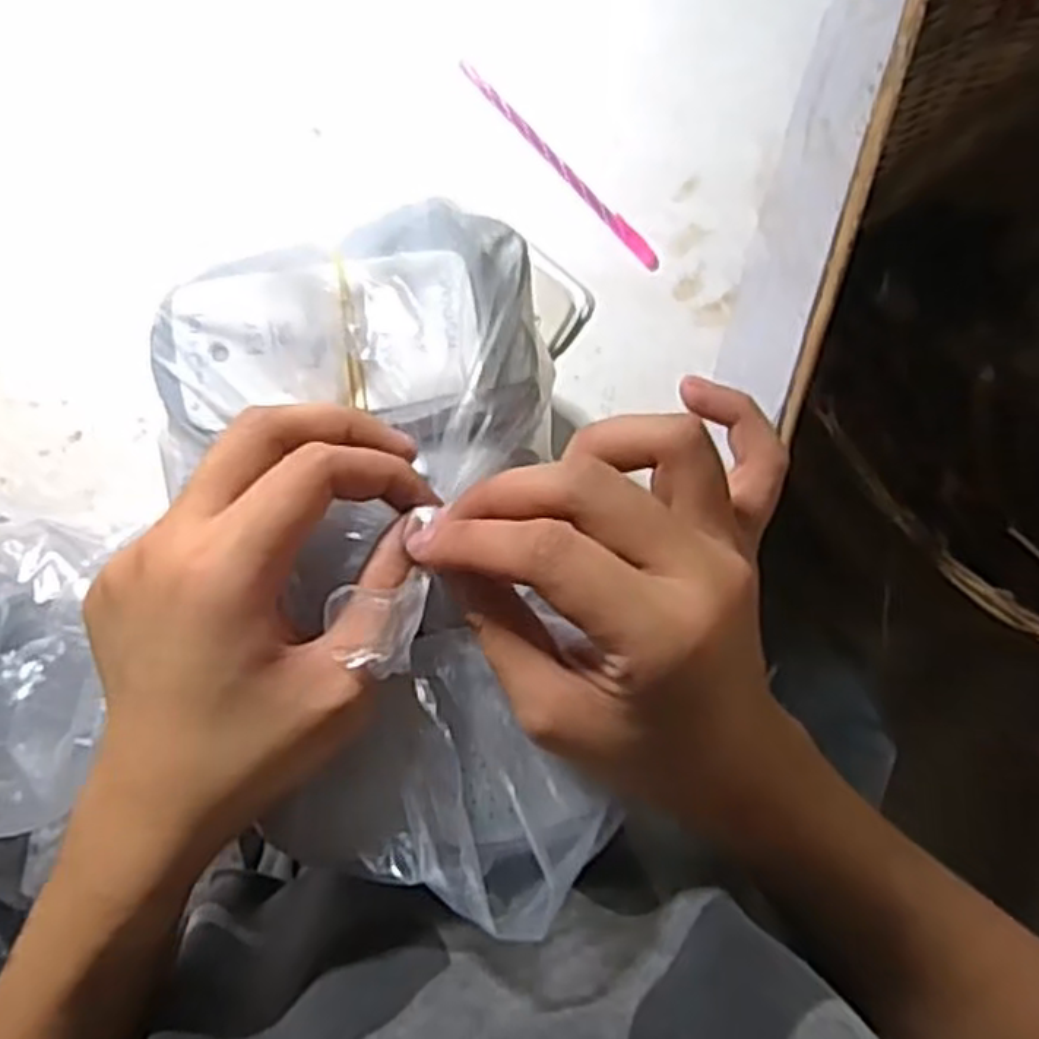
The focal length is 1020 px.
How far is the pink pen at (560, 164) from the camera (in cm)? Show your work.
Opposite edges: (459, 66), (658, 267)
Real size across the line of sight ≈ 18.3 cm
Size in pixels = √((658 - 459)² + (267 - 66)²) = 283 px
Distance = focal length × real size / size in pixels = 1020 × 18.3 / 283 = 66.0 cm
